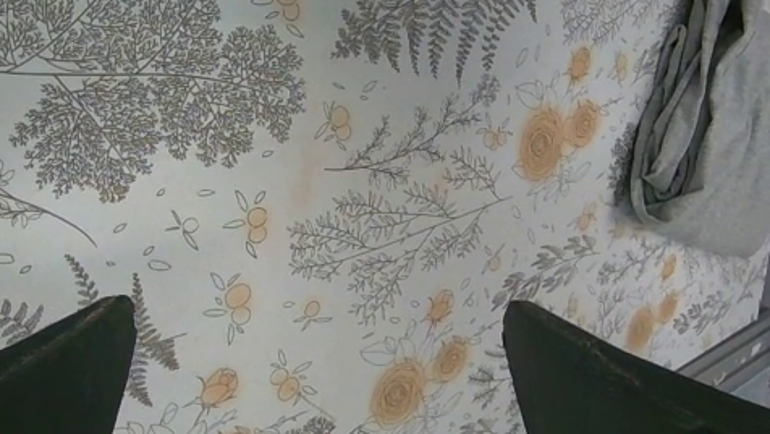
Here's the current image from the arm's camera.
the grey cloth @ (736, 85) L-R distance from jaws: Right by 0.287 m.
distance camera to the floral table cover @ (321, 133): 0.292 m.
viewer distance to the grey cloth: 0.436 m.
